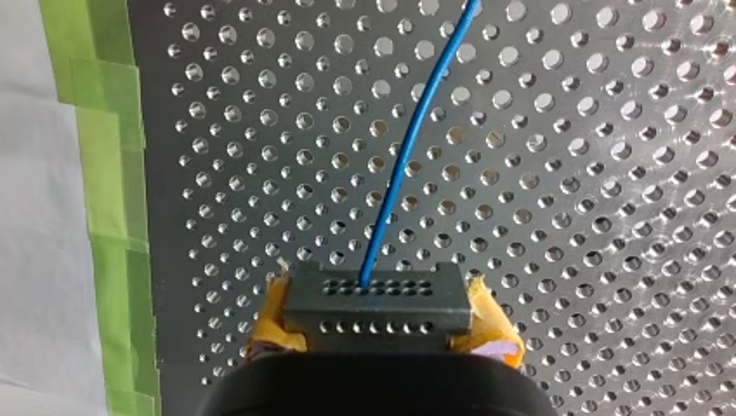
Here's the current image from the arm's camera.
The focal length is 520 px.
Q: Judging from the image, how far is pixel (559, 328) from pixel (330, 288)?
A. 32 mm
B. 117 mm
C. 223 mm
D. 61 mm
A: C
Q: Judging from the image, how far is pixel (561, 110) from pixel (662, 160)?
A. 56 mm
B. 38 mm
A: A
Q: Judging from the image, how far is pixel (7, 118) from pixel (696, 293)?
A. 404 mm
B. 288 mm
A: A
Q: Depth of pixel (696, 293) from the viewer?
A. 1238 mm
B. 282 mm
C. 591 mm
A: B
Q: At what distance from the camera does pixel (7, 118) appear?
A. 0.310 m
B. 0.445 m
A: A
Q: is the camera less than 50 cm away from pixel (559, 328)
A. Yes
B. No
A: A
